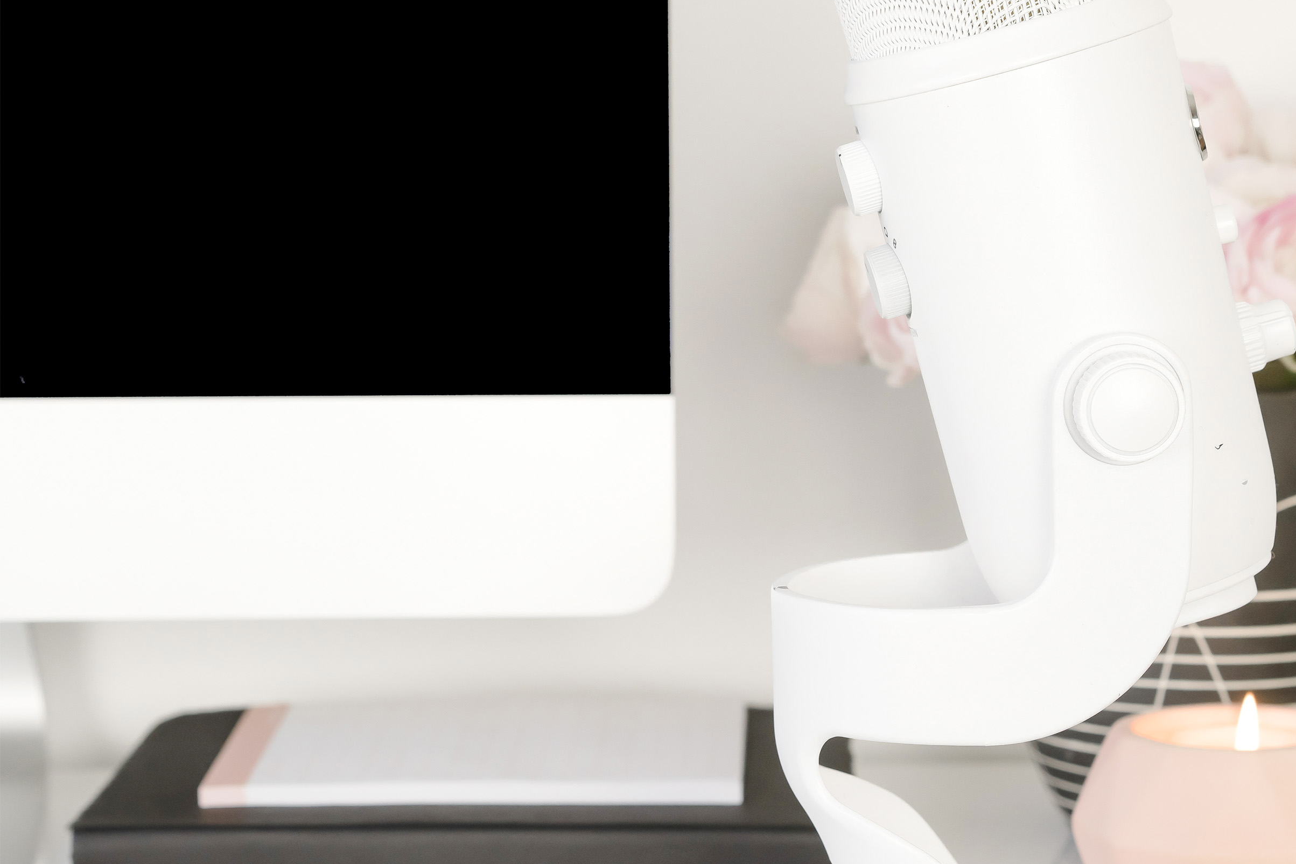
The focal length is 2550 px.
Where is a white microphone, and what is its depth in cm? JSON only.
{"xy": [1035, 163], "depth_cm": 54.1}
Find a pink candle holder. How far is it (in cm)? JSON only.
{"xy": [1237, 841], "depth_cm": 65.3}
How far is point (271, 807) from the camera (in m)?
0.739
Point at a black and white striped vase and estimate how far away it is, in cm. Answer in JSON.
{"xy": [1289, 587], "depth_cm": 77.0}
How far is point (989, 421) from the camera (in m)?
0.557
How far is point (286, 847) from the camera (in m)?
0.721
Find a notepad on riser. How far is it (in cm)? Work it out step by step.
Location: (483, 753)
Edge pixels: (208, 770), (742, 749)
Apparent span = √((742 - 208)² + (770 - 749)²) = 534 px
True span ≈ 16.2 cm
Distance = focal length × true span / apparent span = 2550 × 16.2 / 534 = 77.4 cm
